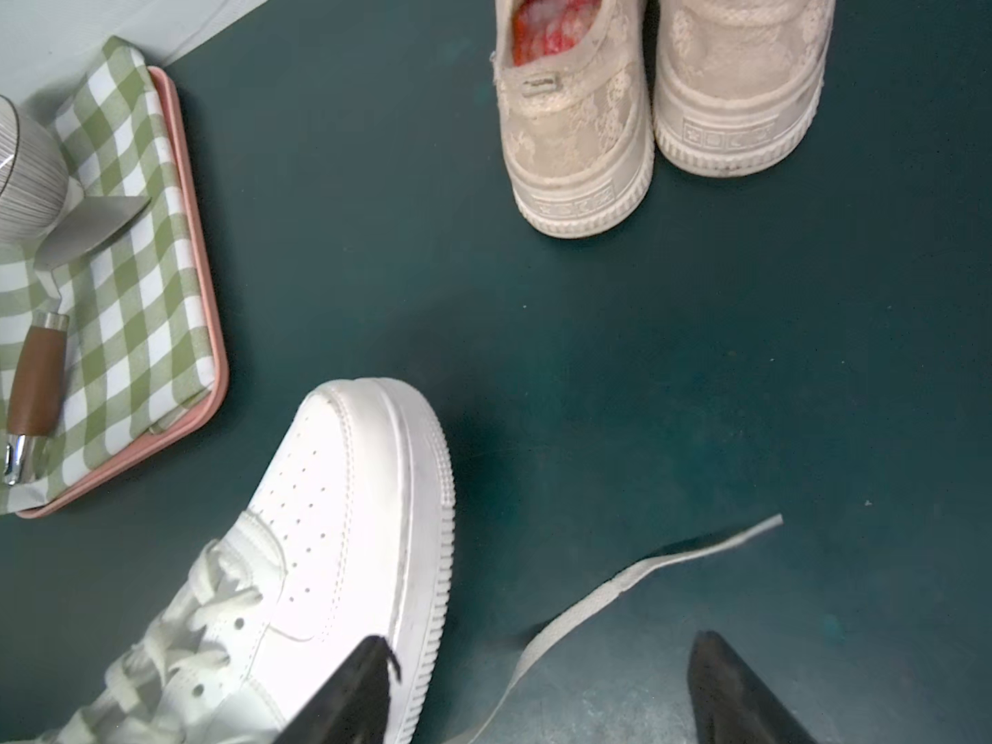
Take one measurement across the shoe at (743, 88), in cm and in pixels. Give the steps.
Real size ≈ 7.5 cm
Edge pixels: (655, 88), (821, 88)
Apparent size = 821 - 655 = 166 px
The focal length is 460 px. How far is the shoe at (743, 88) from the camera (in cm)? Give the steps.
Distance = focal length · real size / apparent size = 460 · 7.5 / 166 = 20.8 cm
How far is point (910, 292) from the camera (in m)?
0.21
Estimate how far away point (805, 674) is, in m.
0.20
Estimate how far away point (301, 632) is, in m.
0.18
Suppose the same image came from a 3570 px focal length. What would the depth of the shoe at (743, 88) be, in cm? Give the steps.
Distance = focal length · real size / apparent size = 3570 · 7.5 / 166 = 161.3 cm
